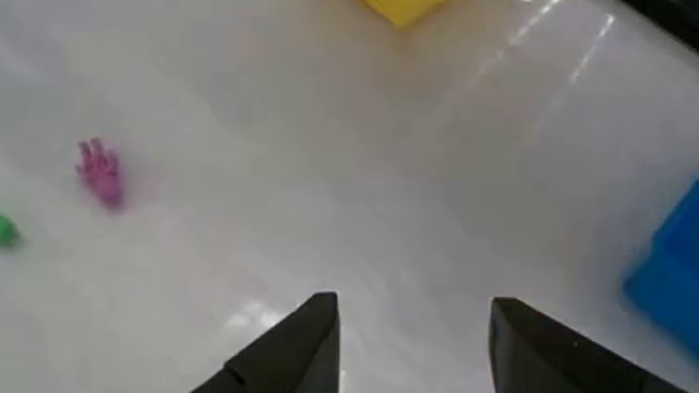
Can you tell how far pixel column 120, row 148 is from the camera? Roughly 0.311 meters from the viewpoint.
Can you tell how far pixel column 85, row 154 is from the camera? Roughly 0.298 meters from the viewpoint.
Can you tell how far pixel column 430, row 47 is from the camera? Roughly 0.380 meters from the viewpoint.
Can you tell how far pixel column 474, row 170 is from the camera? Roughly 0.340 meters from the viewpoint.
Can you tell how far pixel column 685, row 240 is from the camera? Roughly 0.328 meters from the viewpoint.
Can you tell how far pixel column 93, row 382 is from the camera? Roughly 0.256 meters from the viewpoint.
